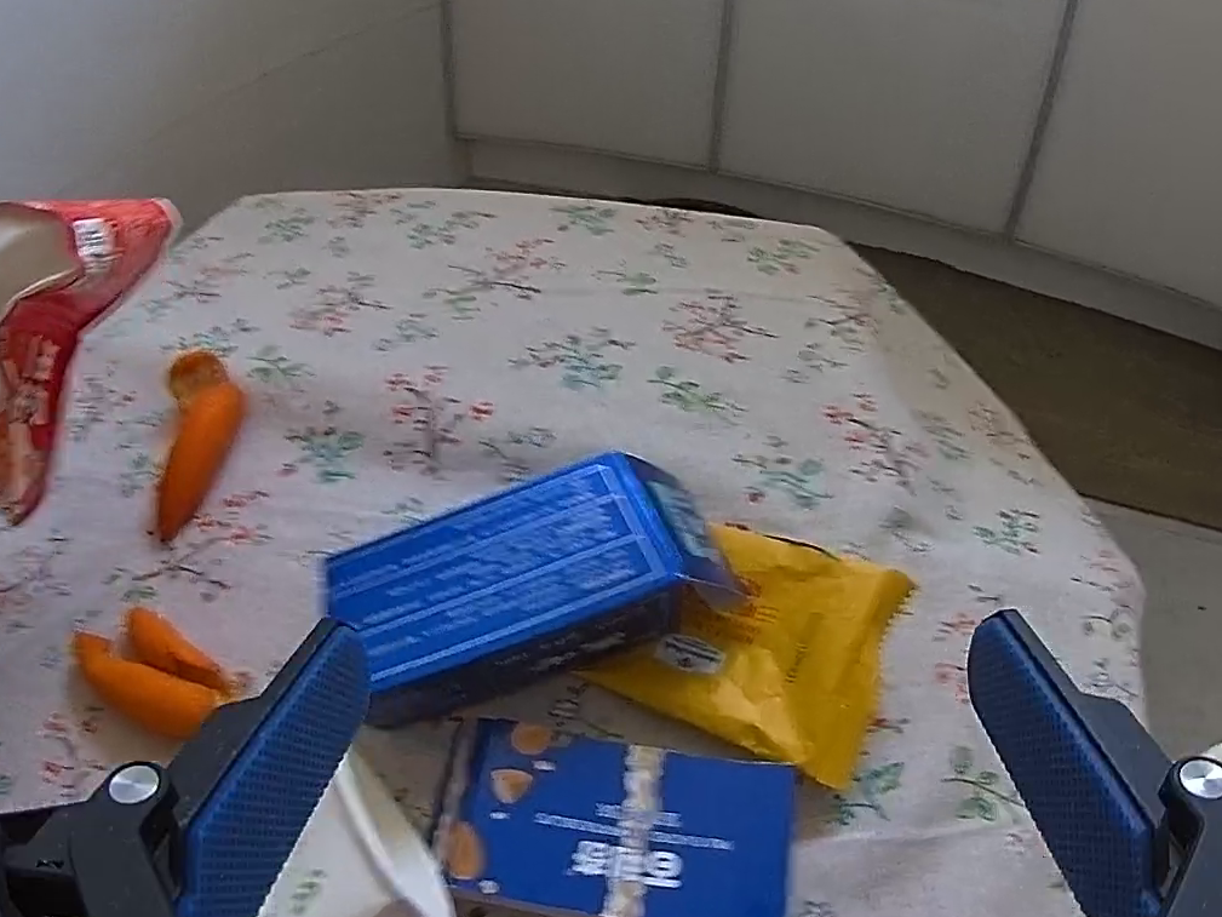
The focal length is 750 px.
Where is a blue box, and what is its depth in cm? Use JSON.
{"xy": [573, 566], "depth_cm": 21.4}
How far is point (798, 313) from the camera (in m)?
0.40
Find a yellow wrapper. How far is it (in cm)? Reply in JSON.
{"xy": [781, 675], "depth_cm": 22.4}
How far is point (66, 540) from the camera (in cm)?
25.1
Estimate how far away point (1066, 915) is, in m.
0.17
